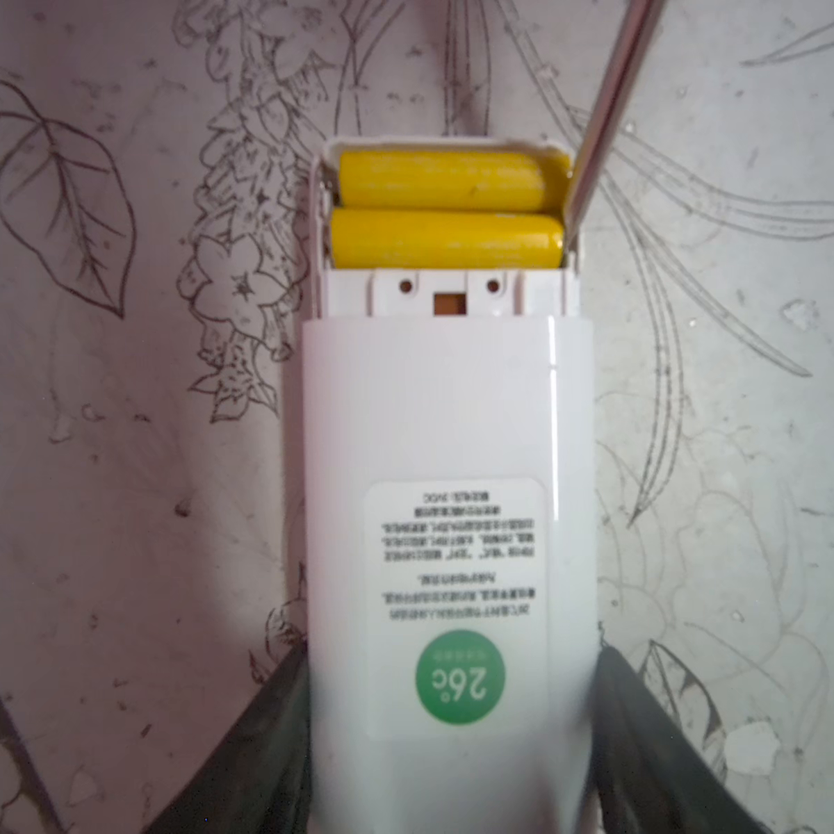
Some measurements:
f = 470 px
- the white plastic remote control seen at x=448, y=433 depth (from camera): 81 millimetres
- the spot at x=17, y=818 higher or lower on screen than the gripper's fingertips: lower
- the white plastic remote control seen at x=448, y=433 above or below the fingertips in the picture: above
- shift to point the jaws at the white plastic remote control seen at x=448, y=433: 0 millimetres left, 47 millimetres up
